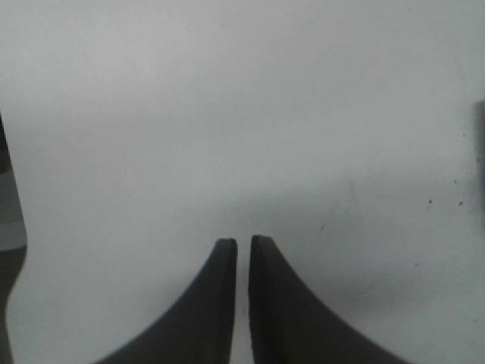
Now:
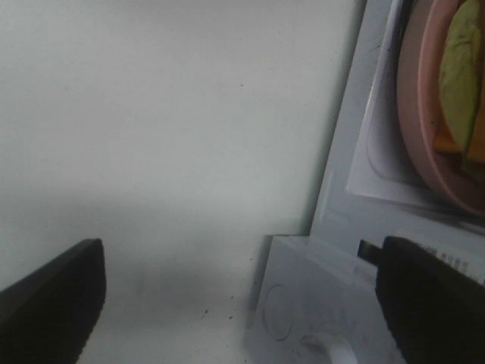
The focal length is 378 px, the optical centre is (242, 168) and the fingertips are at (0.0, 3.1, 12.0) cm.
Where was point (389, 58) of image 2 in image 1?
out of view
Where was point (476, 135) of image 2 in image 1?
out of view
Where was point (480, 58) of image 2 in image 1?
out of view
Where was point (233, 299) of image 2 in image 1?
[457, 182]
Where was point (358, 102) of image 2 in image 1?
out of view
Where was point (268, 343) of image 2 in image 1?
out of view
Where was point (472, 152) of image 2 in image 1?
out of view
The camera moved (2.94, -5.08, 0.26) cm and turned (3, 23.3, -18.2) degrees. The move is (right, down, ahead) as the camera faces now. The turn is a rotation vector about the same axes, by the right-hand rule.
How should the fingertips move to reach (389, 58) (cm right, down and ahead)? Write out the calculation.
Same point in image 1: out of view, so can't triangulate
Depth by eye ≈ 26.4 cm
Right of the camera ≈ 10.1 cm
Down from the camera ≈ -7.6 cm
Offset = (right, down, depth) − fingertips = (10.1, -7.6, 26.4) − (0.0, 3.1, 12.0) = (10.1, -10.7, 14.4) cm
Between the fingers? no
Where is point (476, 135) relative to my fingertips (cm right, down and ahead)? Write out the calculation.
Same point in image 1: out of view, so can't triangulate
Depth by eye ≈ 26.6 cm
Right of the camera ≈ 16.2 cm
Down from the camera ≈ -2.3 cm
Offset = (right, down, depth) − fingertips = (16.2, -2.3, 26.6) − (0.0, 3.1, 12.0) = (16.2, -5.4, 14.6) cm
Between the fingers? no
